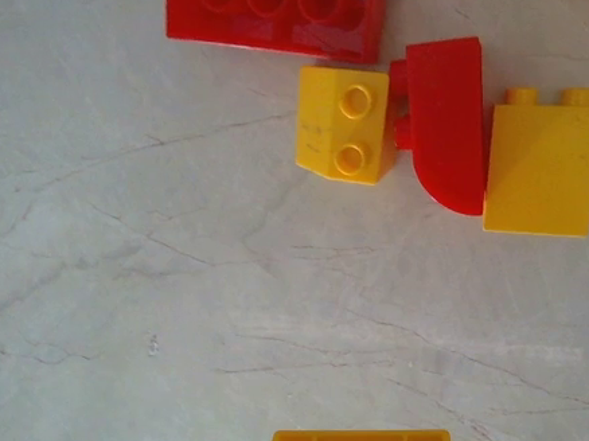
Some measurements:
1. If the aim is to nudge the curved red brick at 447,124 so it ends up nearer the small yellow brick at 347,124, should the gripper contact the curved red brick at 447,124 on its right or left side from the camera's perspective?
A: left B: right
B
2. Were the photo reflected across its horizontal midline, where would the plain yellow block at 546,168 end up, left or right?
A: left B: right
B
3. Reading the picture downward from its upper edge, which comes last, the plain yellow block at 546,168 or the wide red brick at 276,3?
A: the wide red brick B: the plain yellow block
B
4. If the plain yellow block at 546,168 and the wide red brick at 276,3 were packed into a tray keeping their left-to-right order from the photo, which end would the plain yellow block at 546,168 go in, left or right?
A: left B: right
B
5. Using the usual image convention with the origin at the top-left corner, which has a smaller row index: the curved red brick at 447,124 or the wide red brick at 276,3?
A: the wide red brick B: the curved red brick
A
6. If a reach ended at the wide red brick at 276,3 instead of the curved red brick at 447,124, which way must the arm go to fix it, right or left?
A: right B: left
A
